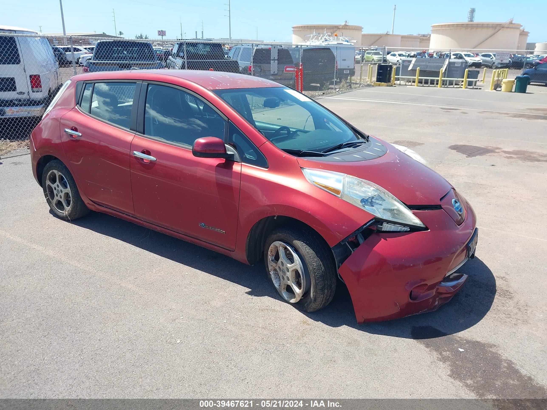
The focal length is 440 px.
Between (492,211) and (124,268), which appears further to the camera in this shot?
(492,211)

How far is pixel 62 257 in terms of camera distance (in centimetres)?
424

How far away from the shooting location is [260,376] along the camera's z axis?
2.72 meters

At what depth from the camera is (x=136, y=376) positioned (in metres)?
2.70

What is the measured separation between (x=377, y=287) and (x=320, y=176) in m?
0.89

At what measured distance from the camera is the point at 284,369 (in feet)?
9.14

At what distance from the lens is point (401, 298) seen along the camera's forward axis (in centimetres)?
302

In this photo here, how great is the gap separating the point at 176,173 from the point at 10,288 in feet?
5.51

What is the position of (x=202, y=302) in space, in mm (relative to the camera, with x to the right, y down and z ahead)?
(-573, 784, 3520)

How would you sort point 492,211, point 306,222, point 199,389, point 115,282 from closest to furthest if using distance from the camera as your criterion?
point 199,389, point 306,222, point 115,282, point 492,211

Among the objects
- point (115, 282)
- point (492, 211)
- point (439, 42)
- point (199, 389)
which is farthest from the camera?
point (439, 42)

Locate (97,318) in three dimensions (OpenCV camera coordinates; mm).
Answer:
(-1315, 848, 3281)

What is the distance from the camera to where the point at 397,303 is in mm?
3033

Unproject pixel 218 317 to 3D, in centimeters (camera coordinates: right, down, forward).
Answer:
(-42, 85, 333)

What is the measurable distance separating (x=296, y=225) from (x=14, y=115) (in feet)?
24.7

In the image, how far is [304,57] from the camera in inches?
788

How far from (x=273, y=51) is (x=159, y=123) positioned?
14.8 metres

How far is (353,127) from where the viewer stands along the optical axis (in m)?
4.59

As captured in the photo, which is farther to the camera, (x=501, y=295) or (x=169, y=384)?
(x=501, y=295)

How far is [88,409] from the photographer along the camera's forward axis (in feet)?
8.04

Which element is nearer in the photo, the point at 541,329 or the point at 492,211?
the point at 541,329

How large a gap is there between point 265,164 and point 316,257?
2.69 feet

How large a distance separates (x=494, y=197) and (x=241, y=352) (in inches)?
184
